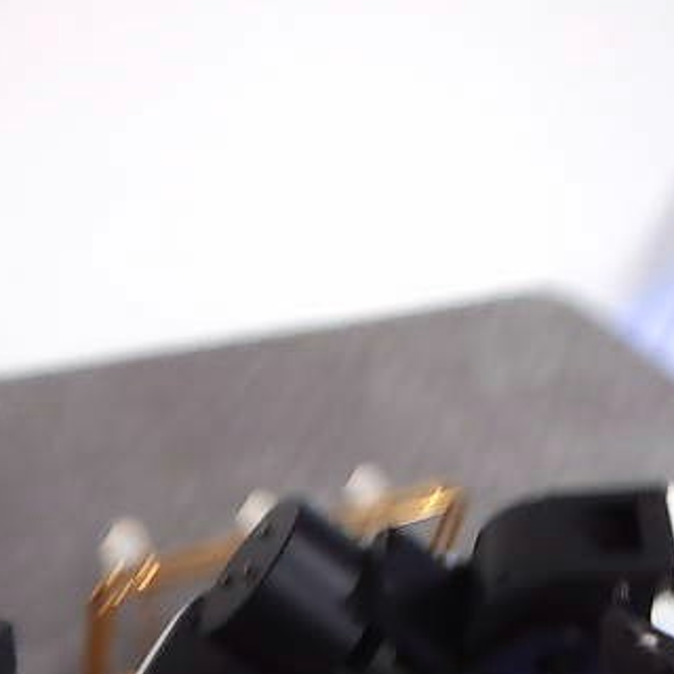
Is the rack at (93, 666) leftward or rightward of the gripper? Tell me briefly.
Answer:
Left, judging by the image.
Up or down, and how much, to bring the fingers in line with the rack at (93, 666) in the wrist camera picture? Tell me briefly.
Answer:
21.6 centimetres down in the tool frame.
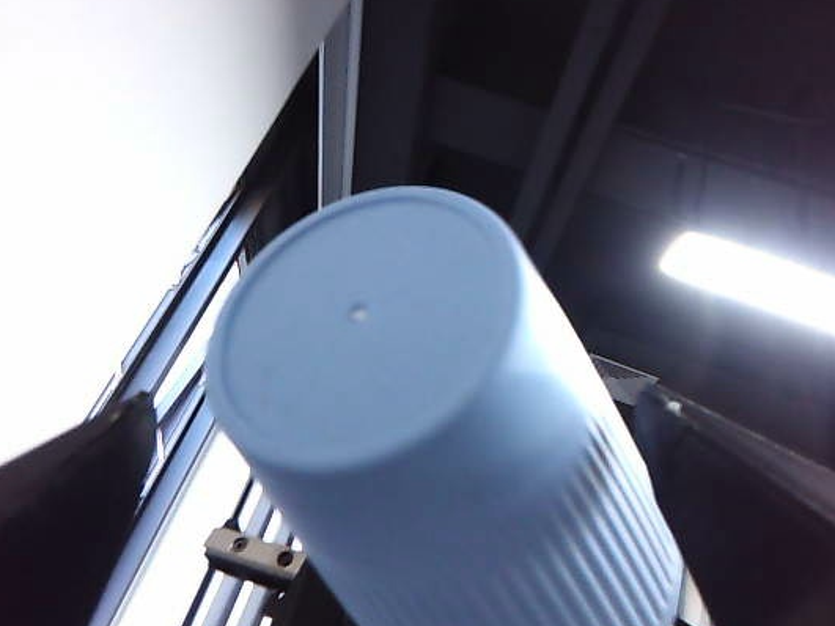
Up or down, and how much, to bring the fingers in line with the pale blue ribbed cup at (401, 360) in the wrist camera picture? Tell me briefly.
Answer:
2.3 centimetres up in the tool frame.
